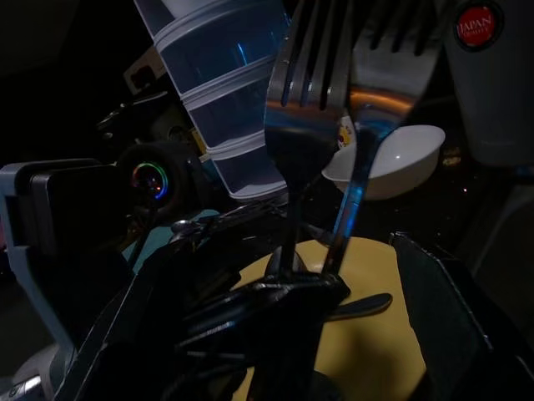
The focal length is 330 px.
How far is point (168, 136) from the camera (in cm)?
79.3
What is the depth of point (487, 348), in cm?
6.2
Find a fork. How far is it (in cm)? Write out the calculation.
Position in the image: (309, 87)
Edge pixels: (265, 131), (336, 139)
Size in the image = sqrt((336 - 265)^2 + (139 - 131)^2) = 71 px
Physical size ≈ 2.6 cm
Depth = focal length * physical size / size in the image = 330 * 2.6 / 71 = 12.1 cm
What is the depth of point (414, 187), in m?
0.394
